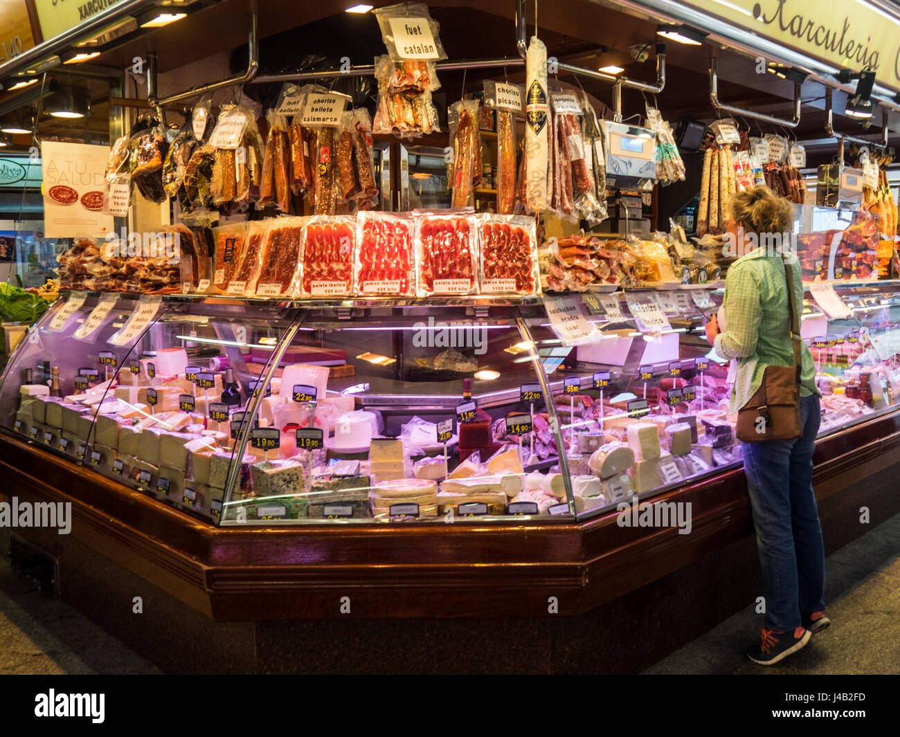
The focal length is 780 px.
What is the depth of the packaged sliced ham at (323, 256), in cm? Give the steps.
Opposite edges: (326, 215), (326, 296)
Physical span ≈ 31.4 cm
Apparent span = 296 - 215 = 81 px
Depth = focal length × physical span / apparent span = 780 × 31.4 / 81 = 302.4 cm
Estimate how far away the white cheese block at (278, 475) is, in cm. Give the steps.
Opposite edges: (251, 477), (304, 477)
Physical span ≈ 19.4 cm
Apparent span = 304 - 251 = 53 px
Depth = focal length × physical span / apparent span = 780 × 19.4 / 53 = 285.5 cm
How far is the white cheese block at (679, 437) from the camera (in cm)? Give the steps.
Opposite edges: (678, 422), (678, 456)
Physical span ≈ 14.8 cm
Apparent span = 456 - 422 = 34 px
Depth = focal length × physical span / apparent span = 780 × 14.8 / 34 = 339.5 cm
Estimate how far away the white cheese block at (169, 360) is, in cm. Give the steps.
Opposite edges: (154, 362), (188, 362)
Physical span ≈ 16.6 cm
Apparent span = 188 - 154 = 34 px
Depth = focal length × physical span / apparent span = 780 × 16.6 / 34 = 380.8 cm
